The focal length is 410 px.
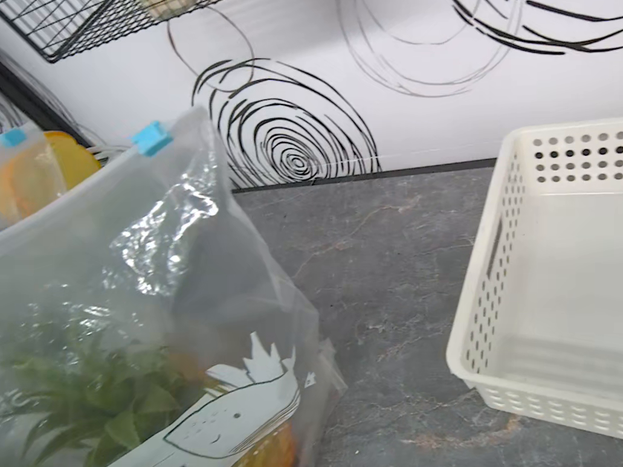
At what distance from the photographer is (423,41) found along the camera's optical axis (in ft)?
1.519

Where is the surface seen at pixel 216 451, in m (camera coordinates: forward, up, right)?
(0.278, -0.137, -0.061)

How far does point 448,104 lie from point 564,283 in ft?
0.857

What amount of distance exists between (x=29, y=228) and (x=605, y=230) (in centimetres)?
43.2

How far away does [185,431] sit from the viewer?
0.258 meters

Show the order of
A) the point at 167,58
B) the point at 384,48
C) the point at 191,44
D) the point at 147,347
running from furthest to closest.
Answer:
the point at 167,58 → the point at 191,44 → the point at 384,48 → the point at 147,347

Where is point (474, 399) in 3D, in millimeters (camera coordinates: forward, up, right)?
(328, -136, 143)

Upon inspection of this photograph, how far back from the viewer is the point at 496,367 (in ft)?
1.081

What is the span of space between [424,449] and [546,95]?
38.3 centimetres

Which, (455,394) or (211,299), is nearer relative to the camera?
(211,299)

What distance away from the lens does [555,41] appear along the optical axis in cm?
39.7

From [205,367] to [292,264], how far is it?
32.3 cm

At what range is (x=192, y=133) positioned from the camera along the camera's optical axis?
20.3 cm

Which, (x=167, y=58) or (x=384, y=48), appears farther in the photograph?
(x=167, y=58)

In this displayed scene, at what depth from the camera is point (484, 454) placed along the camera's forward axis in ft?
0.977

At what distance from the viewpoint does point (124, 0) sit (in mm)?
491

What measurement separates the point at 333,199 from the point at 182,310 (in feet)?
1.319

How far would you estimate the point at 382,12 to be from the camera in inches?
18.16

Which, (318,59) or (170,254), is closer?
(170,254)

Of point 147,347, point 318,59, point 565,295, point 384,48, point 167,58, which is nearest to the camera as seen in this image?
point 147,347

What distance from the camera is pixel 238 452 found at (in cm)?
29.3

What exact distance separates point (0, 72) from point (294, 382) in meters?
0.788

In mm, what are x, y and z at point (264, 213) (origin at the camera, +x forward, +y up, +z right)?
(682, 27, -69)
